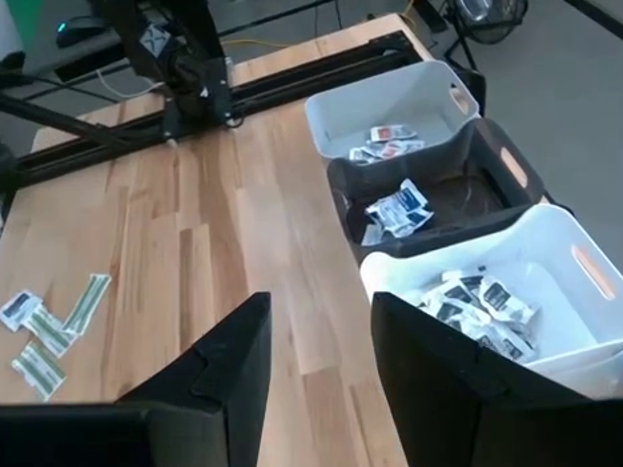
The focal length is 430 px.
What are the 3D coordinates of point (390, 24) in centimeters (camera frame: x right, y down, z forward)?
(14.6, -39.0, 81.0)

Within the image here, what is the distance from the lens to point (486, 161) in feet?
1.724

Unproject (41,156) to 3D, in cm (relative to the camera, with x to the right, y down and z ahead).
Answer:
(-50.4, -14.4, 76.8)

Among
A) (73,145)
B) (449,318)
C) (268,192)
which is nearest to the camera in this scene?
(449,318)

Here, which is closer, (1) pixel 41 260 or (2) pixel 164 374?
(2) pixel 164 374

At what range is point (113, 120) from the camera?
2.679 feet

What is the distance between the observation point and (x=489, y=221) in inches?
16.57

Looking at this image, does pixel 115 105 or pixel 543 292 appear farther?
pixel 115 105

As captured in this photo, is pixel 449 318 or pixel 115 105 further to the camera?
pixel 115 105

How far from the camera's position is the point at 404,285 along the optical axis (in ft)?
1.498

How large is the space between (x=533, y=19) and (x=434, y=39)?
1.653 feet

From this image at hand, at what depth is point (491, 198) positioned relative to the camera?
0.520m

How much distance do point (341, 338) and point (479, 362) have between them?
1.290 ft

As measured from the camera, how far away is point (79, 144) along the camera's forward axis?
0.766 meters

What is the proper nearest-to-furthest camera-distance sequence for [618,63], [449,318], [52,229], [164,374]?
[164,374], [449,318], [52,229], [618,63]

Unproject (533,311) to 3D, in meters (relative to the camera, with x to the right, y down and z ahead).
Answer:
(0.207, 0.074, 0.415)

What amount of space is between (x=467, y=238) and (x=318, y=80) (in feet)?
1.435

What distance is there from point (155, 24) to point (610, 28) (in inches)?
89.36

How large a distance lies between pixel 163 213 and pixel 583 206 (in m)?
1.428

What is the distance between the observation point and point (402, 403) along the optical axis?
0.086 metres

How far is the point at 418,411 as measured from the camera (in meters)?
0.079

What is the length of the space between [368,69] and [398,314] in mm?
706

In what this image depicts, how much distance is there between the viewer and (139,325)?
0.513 m
